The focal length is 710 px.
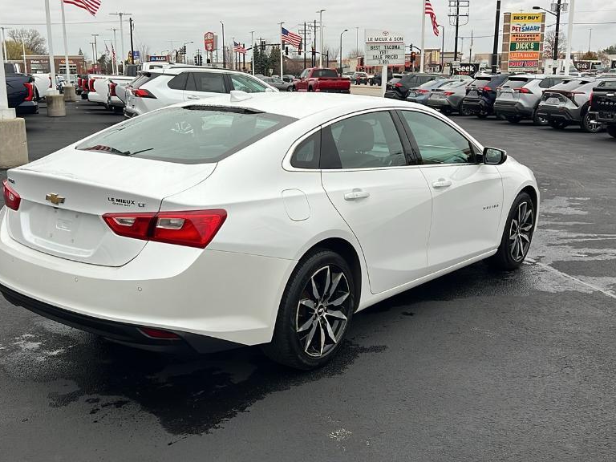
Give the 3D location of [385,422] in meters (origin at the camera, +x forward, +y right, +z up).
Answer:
(3.67, 0.39, -0.98)

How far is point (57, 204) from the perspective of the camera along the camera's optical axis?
12.2 feet

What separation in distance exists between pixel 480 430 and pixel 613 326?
208cm

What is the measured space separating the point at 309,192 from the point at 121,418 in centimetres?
158

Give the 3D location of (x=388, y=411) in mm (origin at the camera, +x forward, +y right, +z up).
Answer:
(3784, 424, -954)

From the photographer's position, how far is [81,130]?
20.7 m

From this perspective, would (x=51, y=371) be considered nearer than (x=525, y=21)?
Yes

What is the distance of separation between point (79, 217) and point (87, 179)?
206 mm

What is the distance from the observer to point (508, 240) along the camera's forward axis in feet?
20.6

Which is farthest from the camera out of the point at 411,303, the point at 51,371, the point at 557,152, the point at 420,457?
the point at 557,152

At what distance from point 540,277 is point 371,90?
31.0 metres

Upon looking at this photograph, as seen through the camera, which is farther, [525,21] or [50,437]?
[525,21]

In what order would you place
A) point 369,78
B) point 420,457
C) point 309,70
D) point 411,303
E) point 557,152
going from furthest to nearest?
point 369,78, point 309,70, point 557,152, point 411,303, point 420,457

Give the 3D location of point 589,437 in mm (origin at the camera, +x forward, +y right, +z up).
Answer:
(3574, 1381, -1016)

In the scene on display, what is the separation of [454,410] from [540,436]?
45cm

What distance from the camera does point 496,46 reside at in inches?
1666

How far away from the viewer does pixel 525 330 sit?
5.08 metres

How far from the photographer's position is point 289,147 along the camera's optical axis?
4101mm

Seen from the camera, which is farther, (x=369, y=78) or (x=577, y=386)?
(x=369, y=78)

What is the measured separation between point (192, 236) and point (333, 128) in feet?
4.67

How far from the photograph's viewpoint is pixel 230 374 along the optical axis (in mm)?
4191

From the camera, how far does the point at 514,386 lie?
4.14m

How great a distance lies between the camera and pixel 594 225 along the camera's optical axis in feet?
28.4
